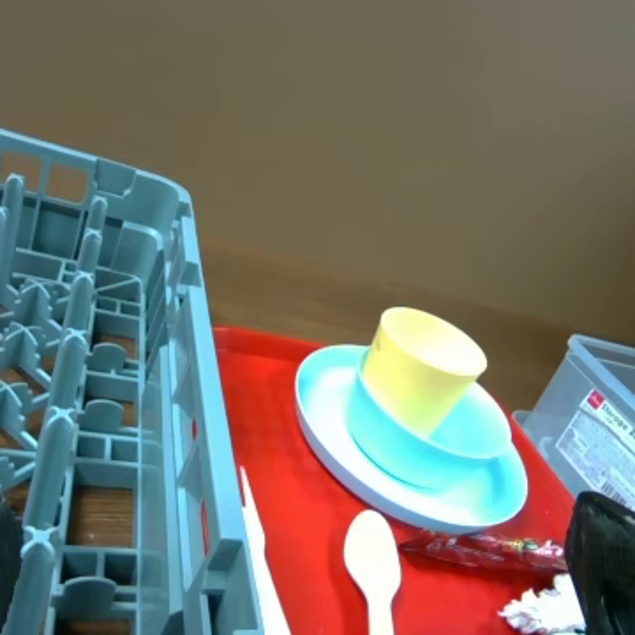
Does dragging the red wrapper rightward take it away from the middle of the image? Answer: yes
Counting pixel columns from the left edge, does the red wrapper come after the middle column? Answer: yes
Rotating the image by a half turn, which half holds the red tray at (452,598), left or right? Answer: left
